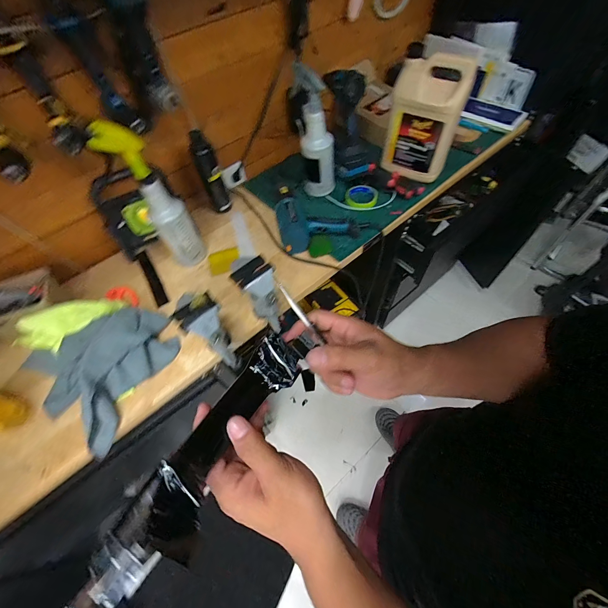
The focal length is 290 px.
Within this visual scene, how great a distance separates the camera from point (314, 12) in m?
0.832

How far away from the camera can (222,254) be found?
2.470 ft

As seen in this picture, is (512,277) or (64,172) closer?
(64,172)

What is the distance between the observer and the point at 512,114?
979 millimetres

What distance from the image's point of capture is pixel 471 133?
92.5cm

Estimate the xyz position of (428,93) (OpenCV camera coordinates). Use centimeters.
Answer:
(31.3, -53.1, 73.0)

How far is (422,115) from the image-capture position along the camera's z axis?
0.720 meters

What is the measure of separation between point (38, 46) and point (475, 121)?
1124 millimetres

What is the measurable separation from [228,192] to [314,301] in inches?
23.05

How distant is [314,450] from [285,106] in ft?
4.197

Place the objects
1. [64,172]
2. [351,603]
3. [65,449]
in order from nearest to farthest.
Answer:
1. [351,603]
2. [65,449]
3. [64,172]

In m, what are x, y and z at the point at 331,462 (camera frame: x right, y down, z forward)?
(0.116, 0.667, 1.221)

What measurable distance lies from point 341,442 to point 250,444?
44.94 inches

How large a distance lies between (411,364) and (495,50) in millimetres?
1177

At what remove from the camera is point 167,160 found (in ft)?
2.662

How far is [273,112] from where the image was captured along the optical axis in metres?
0.879

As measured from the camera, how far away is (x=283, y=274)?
2.380 ft

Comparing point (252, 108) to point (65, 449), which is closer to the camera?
point (65, 449)

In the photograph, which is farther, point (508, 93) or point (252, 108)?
point (508, 93)

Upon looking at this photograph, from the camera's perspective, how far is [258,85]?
80.4 centimetres

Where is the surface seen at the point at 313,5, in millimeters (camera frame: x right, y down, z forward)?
(28, -842, 817)

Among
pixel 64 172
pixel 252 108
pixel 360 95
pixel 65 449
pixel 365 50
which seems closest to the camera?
pixel 65 449

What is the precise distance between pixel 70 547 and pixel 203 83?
122.7 cm
